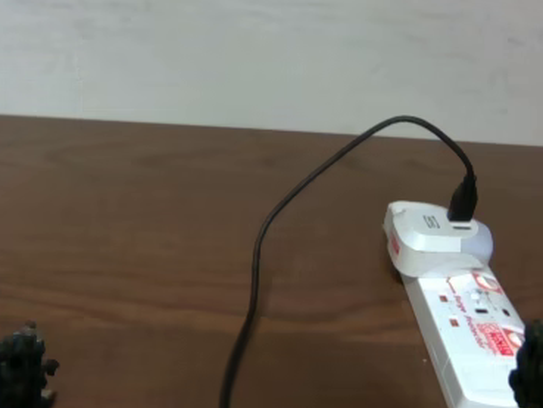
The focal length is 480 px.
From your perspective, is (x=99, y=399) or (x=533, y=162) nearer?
(x=99, y=399)

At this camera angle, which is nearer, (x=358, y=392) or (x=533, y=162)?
(x=358, y=392)

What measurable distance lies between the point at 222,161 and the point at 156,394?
12.26 inches

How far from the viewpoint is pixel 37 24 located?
1.806 feet

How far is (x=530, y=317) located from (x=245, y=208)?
25.5cm

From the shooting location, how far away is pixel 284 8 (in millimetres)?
540

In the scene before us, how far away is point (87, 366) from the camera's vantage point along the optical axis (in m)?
0.296

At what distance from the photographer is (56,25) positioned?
55.1cm

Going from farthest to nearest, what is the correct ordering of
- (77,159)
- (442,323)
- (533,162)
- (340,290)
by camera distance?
(533,162) → (77,159) → (340,290) → (442,323)

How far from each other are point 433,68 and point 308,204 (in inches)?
9.80

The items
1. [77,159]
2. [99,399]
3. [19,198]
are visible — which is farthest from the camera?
[77,159]

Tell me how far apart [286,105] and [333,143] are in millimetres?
76

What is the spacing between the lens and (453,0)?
536 millimetres

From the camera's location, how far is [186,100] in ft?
1.963

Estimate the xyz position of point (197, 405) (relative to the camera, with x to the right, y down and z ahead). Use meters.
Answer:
(-0.043, 0.117, 0.275)

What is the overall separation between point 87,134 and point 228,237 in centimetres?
28.3

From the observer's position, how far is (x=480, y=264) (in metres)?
0.343

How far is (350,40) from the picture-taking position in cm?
55.8

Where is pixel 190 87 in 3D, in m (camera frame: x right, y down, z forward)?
(-0.100, -0.144, 0.589)

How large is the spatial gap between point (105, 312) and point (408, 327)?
0.214 meters

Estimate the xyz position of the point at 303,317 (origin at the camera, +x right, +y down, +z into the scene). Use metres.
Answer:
(0.023, 0.081, 0.340)

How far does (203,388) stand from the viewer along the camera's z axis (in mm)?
286

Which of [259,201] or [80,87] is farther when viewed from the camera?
[80,87]
